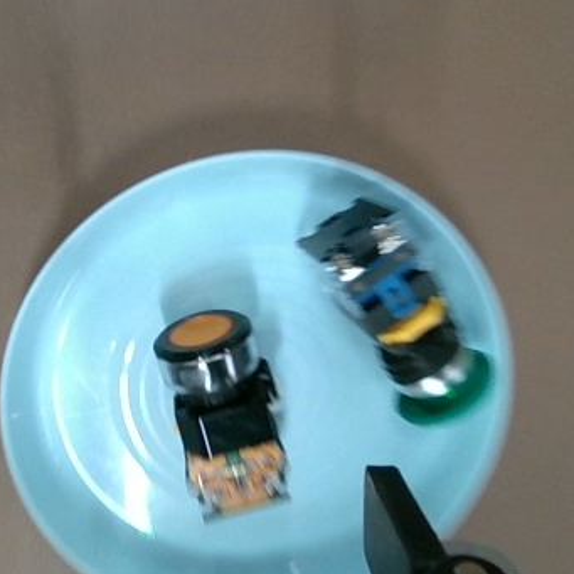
[INFO] gripper-frame in-plane TCP move to the blue plate located at column 202, row 236 (cm; use signs: + is right and down): [0, -6]
[INFO] the blue plate located at column 202, row 236 forward distance from tips along the gripper's pointing direction (cm): 8
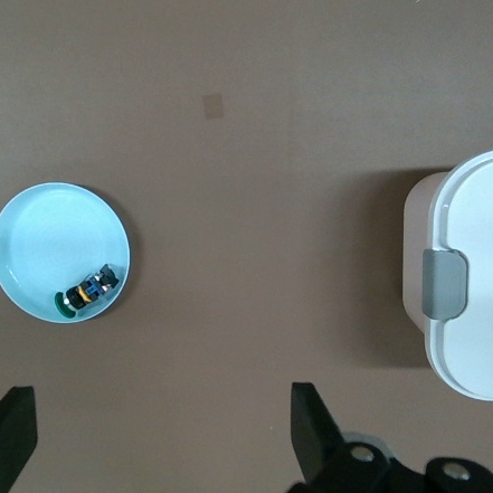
[INFO] gripper-frame in-plane TCP move to the blue plate located at column 57, row 233 (cm; positive means right and down): [-17, -2]
[INFO] the blue plate located at column 57, row 233 forward distance from tips along the gripper's pointing direction (cm): 41
